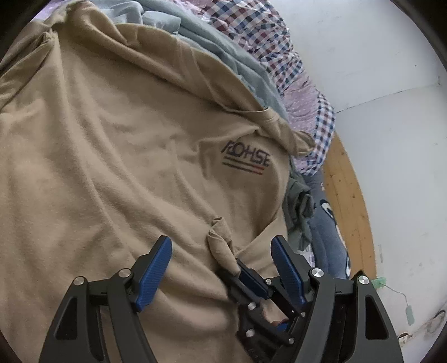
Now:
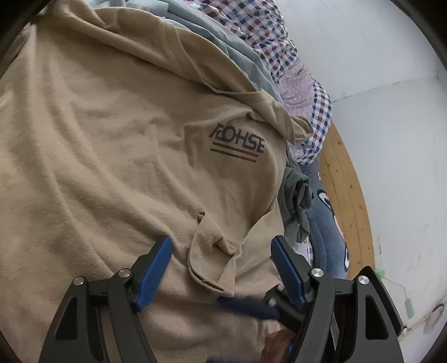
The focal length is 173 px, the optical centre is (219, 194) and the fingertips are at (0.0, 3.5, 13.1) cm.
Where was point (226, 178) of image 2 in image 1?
[235, 189]
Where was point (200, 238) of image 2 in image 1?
[212, 242]
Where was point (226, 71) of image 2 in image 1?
[236, 91]
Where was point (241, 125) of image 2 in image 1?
[250, 141]
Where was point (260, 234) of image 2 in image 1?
[265, 241]
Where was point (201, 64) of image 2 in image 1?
[213, 83]
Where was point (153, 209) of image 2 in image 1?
[174, 214]
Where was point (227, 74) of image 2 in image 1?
[237, 93]
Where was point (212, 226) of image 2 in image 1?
[224, 229]
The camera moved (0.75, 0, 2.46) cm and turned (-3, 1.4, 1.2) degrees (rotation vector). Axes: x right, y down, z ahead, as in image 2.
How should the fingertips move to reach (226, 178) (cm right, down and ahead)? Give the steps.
Same point in image 1: (235, 189)
Lens distortion: small
With the camera's turn undone = (235, 189) rotated by (3, -1.4, -1.2) degrees = (231, 180)
Shift in x = 231 - 226 = 5 px, too small to triangulate
Estimated depth ≈ 21.6 cm
Right of the camera = (x - centre x) · depth / focal length = (226 - 219) · 21.6 / 173 = 0.9 cm
Down from the camera = (y - centre y) · depth / focal length = (178 - 194) · 21.6 / 173 = -2.0 cm
From the fingertips = (right, down, depth) - fingertips = (0.9, -2.0, 21.6) - (0.0, 3.5, 13.1) = (0.9, -5.5, 8.5) cm
If I closed now, would that point be between the fingertips? no
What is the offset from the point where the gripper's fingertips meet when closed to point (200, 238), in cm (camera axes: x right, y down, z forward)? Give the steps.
Same point in image 1: (212, 242)
Lens distortion: small
With the camera's turn undone = (212, 242) rotated by (3, -1.4, -1.2) degrees = (209, 233)
Shift in x = 209 - 200 = 9 px, too small to triangulate
Estimated depth ≈ 13.7 cm
Right of the camera ≈ -1.6 cm
Down from the camera ≈ 3.7 cm
From the fingertips = (right, down, depth) - fingertips = (-1.6, 3.7, 13.7) - (0.0, 3.5, 13.1) = (-1.6, 0.2, 0.6) cm
If I closed now, would that point be between the fingertips? maybe
